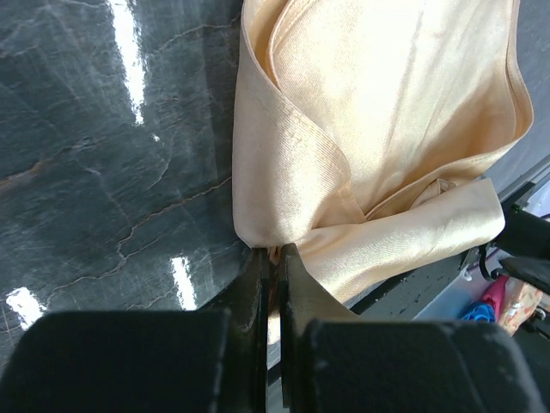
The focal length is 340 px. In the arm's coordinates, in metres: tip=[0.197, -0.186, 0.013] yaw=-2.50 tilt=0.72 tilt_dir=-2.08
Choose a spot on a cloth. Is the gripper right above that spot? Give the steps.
Cloth: at (375, 107)
Going straight down, the gripper lands at: (263, 239)
Offset right in the image ≈ 0.066 m
Offset up in the image ≈ 0.050 m
Image right, in the arm's axes = (cos(yaw), sin(yaw)) = (cos(-2.50), sin(-2.50)) = (-0.801, -0.598)
Image up, in the arm's axes = (-sin(yaw), cos(yaw)) = (0.598, -0.801)
Move = offset right × image right + offset up × image up = 0.066 × (-0.801, -0.598) + 0.050 × (0.598, -0.801) = (-0.023, -0.080) m
Goal = tip + move = (0.197, -0.186) + (-0.023, -0.080) = (0.174, -0.266) m
Length of the move = √((-0.023)² + (-0.080)²) = 0.083 m
Lined up (within 0.02 m)? 0.083 ≥ 0.02, so no
